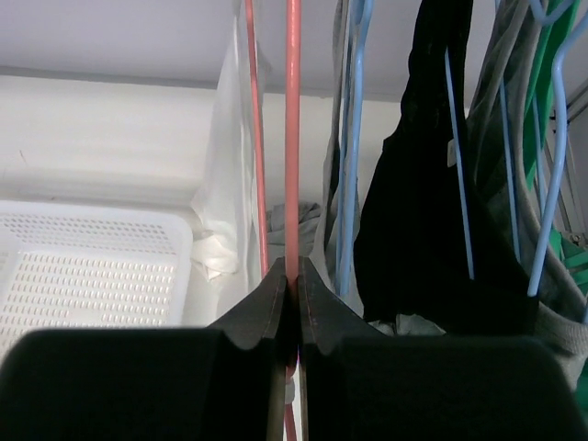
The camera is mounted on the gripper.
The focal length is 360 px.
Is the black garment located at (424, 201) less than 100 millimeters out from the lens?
no

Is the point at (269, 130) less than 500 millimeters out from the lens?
no

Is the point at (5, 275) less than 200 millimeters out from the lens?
no

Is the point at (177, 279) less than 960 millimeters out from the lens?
yes

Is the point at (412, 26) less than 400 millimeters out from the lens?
no

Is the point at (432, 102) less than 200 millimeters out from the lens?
no

